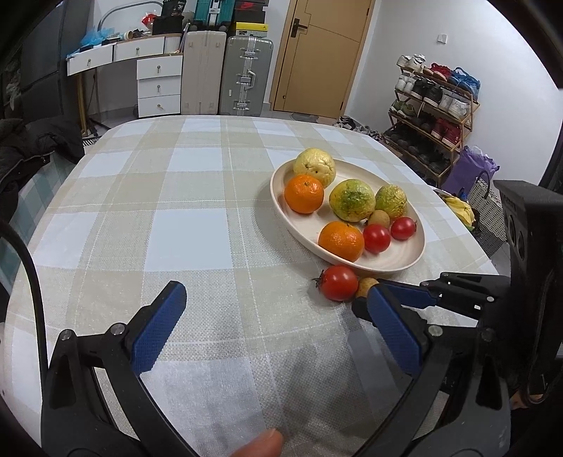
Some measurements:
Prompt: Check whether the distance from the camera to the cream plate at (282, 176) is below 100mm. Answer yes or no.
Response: No.

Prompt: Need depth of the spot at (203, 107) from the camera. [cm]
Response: The depth is 143.5cm.

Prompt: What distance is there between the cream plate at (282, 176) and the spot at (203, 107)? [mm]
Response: Straight line: 1543mm.

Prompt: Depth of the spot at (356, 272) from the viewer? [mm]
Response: Its depth is about 171mm.

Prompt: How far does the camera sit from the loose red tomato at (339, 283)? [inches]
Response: About 6.0in.

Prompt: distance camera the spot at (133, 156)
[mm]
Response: Its depth is about 270mm.

